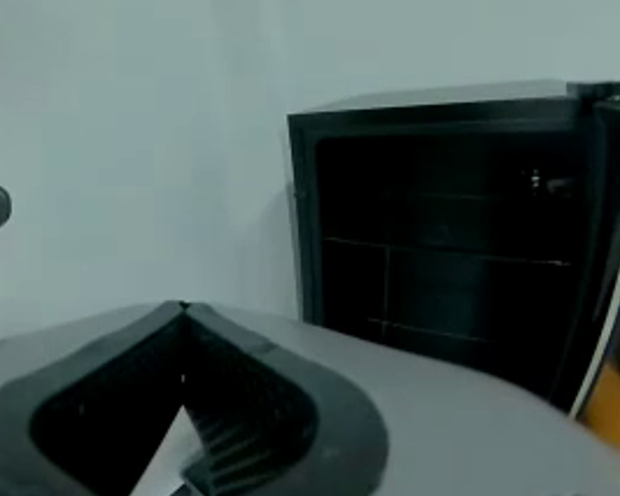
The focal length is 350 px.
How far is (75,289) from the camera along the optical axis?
55.3cm

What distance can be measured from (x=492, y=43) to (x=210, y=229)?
2.359ft

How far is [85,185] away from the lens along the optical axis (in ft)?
1.72

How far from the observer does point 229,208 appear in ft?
2.93

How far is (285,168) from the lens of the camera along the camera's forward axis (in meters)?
0.81

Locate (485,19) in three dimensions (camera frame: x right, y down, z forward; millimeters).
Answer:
(351, -380, 560)

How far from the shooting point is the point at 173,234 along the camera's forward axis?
2.420 feet

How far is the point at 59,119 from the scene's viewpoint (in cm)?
45.1

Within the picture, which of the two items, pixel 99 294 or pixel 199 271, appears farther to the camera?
pixel 199 271

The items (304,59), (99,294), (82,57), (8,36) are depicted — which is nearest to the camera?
(8,36)

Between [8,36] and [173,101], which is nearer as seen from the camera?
[8,36]

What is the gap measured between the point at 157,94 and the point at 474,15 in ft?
2.12

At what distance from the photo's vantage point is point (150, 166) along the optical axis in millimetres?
647

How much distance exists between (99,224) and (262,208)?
41.3 centimetres

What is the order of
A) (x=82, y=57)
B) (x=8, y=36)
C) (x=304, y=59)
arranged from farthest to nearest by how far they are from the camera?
(x=304, y=59)
(x=82, y=57)
(x=8, y=36)

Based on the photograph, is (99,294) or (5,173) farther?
(99,294)

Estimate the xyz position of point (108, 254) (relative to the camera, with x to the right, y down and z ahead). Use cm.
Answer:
(-37.0, 3.1, 60.0)

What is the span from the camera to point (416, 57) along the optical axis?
0.64 metres

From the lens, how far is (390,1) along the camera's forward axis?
1.971ft

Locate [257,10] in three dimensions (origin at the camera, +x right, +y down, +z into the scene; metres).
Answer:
(-0.088, -0.514, 0.651)

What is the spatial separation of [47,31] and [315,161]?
19.27 inches

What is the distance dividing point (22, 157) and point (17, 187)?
0.05 meters

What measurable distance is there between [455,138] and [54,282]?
630 millimetres
